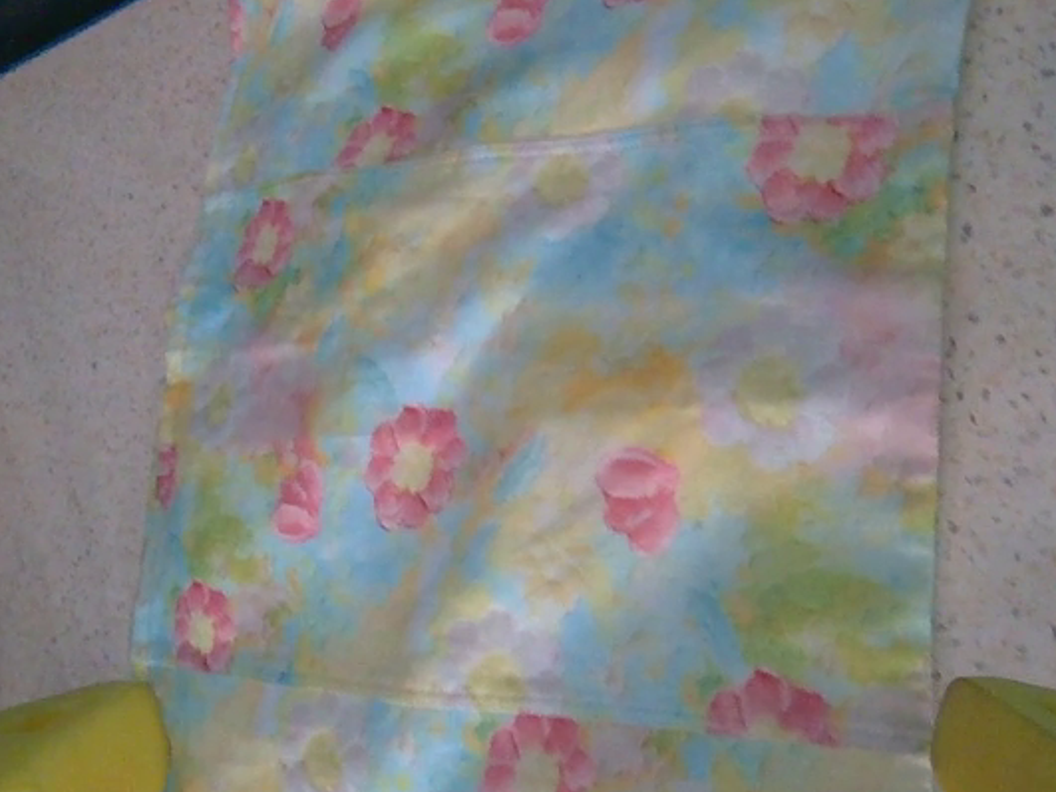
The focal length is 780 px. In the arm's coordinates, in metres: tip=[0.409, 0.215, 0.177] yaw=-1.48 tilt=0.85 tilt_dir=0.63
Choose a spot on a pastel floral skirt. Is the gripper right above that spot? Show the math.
Pastel floral skirt: at (535, 594)
Spot straight below the gripper: (822, 660)
Gap right in the image: about -0.097 m
Gap up in the image: about 0.022 m
Image right, in the arm's axes = (cos(yaw), sin(yaw)) = (cos(-1.48), sin(-1.48)) = (0.091, -0.996)
Image up, in the arm's axes = (-sin(yaw), cos(yaw)) = (0.996, 0.091)
Move = gap right * image right + gap up * image up = -0.097 * (0.091, -0.996) + 0.022 * (0.996, 0.091) = (0.013, 0.099) m
Goal = tip + move = (0.409, 0.215) + (0.013, 0.099) = (0.422, 0.314) m
Length of the move = sqrt(0.013^2 + 0.099^2) = 0.100 m
Lined up (within 0.02 m)? 0.100 >= 0.02, so no
